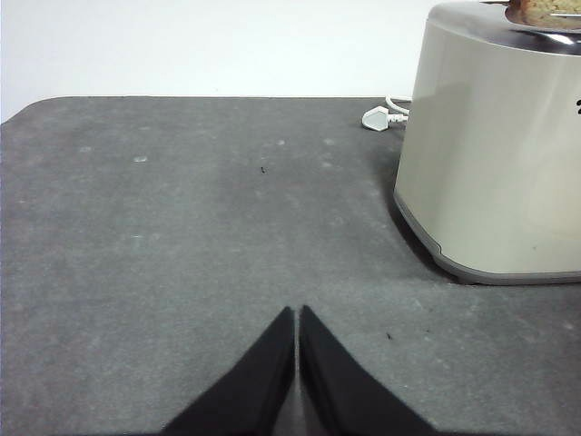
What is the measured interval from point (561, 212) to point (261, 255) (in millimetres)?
217

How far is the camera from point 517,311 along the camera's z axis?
0.981ft

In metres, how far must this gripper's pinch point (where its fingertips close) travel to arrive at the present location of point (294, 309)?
0.173

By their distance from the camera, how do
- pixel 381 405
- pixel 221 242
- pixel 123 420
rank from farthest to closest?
pixel 221 242 > pixel 123 420 > pixel 381 405

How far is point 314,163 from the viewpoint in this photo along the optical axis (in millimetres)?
497

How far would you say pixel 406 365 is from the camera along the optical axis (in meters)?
0.256

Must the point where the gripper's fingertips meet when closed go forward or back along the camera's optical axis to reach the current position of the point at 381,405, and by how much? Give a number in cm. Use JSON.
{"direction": "back", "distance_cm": 5.0}

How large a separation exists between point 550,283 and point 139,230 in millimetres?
341

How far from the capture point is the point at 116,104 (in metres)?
0.653

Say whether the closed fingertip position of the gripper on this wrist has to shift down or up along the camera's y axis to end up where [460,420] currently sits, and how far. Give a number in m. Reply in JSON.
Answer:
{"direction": "down", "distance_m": 0.081}

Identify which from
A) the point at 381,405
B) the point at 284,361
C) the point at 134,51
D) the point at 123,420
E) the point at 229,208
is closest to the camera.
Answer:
the point at 381,405

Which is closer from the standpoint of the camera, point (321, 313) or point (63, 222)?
point (321, 313)

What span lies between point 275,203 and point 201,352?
0.616ft

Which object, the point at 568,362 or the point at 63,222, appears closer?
the point at 568,362

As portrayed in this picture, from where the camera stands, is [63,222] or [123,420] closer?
[123,420]

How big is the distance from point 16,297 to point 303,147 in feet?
1.163

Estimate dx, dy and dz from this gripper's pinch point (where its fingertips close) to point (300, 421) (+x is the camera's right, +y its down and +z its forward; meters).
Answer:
(0.000, 0.080, 0.100)

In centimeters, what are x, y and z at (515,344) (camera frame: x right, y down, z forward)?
(14.4, 8.3, 27.4)

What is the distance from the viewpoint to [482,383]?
0.812 ft

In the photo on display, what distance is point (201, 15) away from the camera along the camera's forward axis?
0.642 m

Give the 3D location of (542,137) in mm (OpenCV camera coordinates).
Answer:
(142, -47, 240)

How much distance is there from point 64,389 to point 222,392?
0.680 ft

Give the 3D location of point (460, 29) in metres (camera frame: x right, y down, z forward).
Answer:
(0.102, -0.119, 0.260)

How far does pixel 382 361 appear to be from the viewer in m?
0.258

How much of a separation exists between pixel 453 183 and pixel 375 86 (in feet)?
1.643

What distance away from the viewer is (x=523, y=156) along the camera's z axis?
24.9 centimetres

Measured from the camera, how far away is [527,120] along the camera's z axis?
0.238 meters
